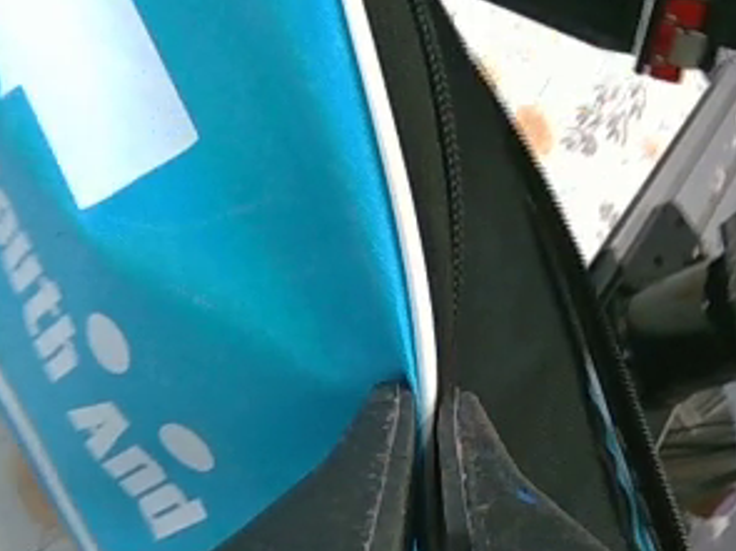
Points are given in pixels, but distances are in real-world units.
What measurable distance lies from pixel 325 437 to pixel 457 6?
400 millimetres

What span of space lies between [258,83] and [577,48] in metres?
0.46

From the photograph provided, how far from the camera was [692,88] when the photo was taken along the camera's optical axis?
0.63 metres

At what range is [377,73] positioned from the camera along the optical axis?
13.6 cm

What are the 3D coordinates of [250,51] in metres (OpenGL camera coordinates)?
(-0.016, 0.032, -0.140)

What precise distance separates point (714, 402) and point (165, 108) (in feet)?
1.51

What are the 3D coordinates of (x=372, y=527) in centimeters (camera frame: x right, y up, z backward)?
(0.1, -2.3, -9.0)

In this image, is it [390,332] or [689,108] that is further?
[689,108]

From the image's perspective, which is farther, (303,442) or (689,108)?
(689,108)

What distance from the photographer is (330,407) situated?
14.0 cm

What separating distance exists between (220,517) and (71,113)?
0.222 feet

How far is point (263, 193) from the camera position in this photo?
140 mm

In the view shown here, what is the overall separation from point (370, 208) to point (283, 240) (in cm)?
1.4

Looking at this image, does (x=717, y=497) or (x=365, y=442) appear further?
(x=717, y=497)

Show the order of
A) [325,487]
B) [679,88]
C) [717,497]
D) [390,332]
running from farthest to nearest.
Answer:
1. [679,88]
2. [717,497]
3. [390,332]
4. [325,487]

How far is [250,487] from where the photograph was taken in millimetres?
152

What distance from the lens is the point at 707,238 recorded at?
0.59 metres

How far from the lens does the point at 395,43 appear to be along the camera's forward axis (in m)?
0.14

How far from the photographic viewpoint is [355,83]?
0.438 ft

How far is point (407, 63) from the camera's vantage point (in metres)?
0.14

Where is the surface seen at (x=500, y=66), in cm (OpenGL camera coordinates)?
(7.0, 10.9, -51.0)

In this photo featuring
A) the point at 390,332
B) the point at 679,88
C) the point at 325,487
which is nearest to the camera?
the point at 325,487

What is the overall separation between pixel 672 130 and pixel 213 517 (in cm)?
50.9
